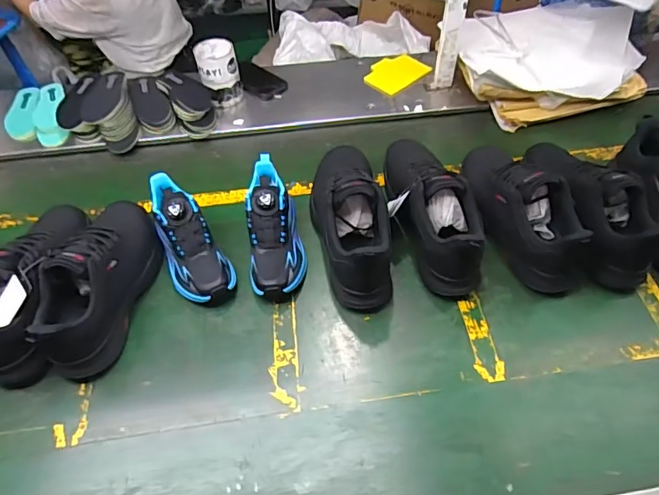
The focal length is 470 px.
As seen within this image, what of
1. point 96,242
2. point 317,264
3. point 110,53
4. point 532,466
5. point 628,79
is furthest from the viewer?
point 110,53

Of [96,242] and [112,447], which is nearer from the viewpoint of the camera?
[112,447]

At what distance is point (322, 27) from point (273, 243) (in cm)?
121.1

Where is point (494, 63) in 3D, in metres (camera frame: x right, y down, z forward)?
(0.366, -0.406, 1.027)

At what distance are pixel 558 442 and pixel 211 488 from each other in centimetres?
46.0

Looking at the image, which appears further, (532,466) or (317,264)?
(317,264)

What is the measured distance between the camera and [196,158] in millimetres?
1054

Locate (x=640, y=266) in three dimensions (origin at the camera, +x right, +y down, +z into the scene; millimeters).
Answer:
(503, 30, 735)

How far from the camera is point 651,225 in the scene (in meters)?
0.72

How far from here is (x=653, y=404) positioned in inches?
26.30

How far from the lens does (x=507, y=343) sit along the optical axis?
0.72 metres

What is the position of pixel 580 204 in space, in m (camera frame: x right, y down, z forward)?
(0.399, -0.068, 0.728)

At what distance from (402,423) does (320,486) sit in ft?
0.45

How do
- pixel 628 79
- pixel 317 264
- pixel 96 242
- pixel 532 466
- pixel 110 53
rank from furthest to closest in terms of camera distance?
pixel 110 53 > pixel 628 79 > pixel 317 264 > pixel 96 242 > pixel 532 466

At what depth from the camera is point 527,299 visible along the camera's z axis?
77.1 centimetres

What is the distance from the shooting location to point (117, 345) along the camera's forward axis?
74.1cm

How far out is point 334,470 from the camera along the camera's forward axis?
24.47 inches

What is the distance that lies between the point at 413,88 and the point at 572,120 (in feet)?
1.26

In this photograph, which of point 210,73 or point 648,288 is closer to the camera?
point 648,288

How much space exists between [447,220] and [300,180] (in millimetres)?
333

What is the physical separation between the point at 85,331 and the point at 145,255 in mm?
170

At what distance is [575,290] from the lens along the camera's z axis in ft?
2.52

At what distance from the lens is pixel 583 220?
72.6cm
